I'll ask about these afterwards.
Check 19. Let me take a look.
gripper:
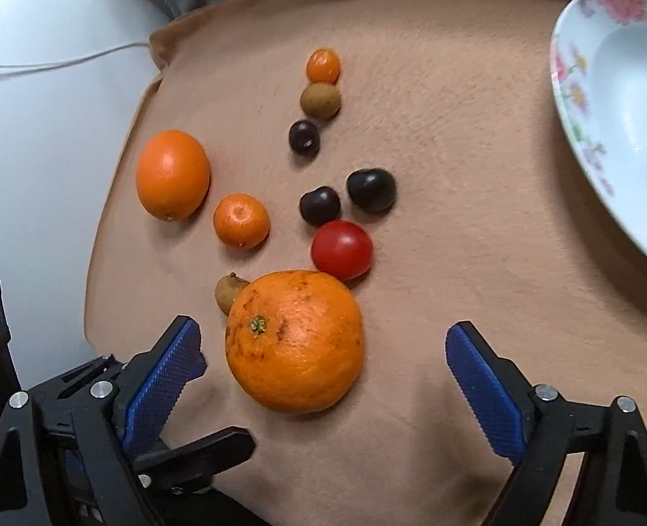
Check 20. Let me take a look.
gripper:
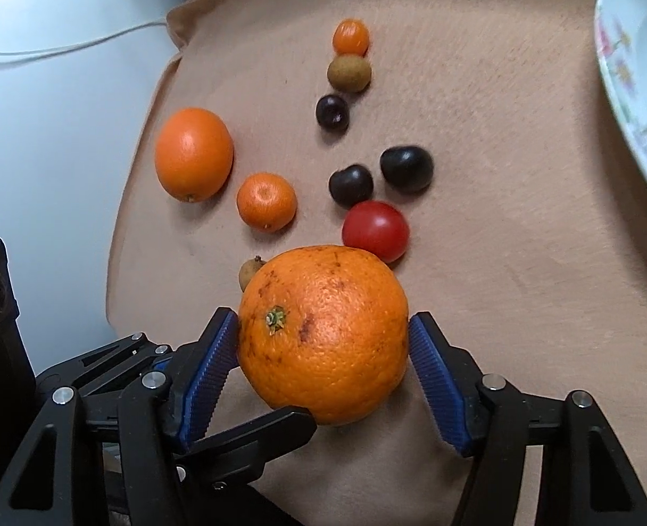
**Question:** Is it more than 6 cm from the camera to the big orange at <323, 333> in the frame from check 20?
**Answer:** yes

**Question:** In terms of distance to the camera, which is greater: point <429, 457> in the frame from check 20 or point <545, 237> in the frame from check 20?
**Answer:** From the camera's viewpoint, the farther of point <429, 457> in the frame from check 20 and point <545, 237> in the frame from check 20 is point <429, 457> in the frame from check 20.

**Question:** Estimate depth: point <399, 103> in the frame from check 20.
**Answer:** Point <399, 103> in the frame from check 20 sits 16.8 cm from the camera.

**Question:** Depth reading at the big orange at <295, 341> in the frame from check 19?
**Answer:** From where the picture was taken, the big orange at <295, 341> in the frame from check 19 is about 13.5 cm away.

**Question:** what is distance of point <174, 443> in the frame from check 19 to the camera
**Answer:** From the lens, point <174, 443> in the frame from check 19 is about 25.0 cm away.

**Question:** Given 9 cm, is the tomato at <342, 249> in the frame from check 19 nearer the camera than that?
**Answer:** no

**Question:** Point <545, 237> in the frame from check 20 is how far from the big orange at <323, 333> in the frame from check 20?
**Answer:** As the crow flies, the big orange at <323, 333> in the frame from check 20 to point <545, 237> in the frame from check 20 is 10.7 cm.

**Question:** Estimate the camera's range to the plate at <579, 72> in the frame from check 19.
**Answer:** The scene depth at the plate at <579, 72> in the frame from check 19 is 10.6 cm.

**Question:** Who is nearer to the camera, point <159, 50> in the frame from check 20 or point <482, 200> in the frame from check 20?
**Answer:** Weighing point <159, 50> in the frame from check 20 against point <482, 200> in the frame from check 20 for camera distance, the nearer is point <482, 200> in the frame from check 20.

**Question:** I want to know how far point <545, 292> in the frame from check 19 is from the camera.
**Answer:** The z-distance from the camera to point <545, 292> in the frame from check 19 is 13.1 cm.

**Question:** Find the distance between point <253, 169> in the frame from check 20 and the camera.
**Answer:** Point <253, 169> in the frame from check 20 appears at a camera distance of 23.2 cm.

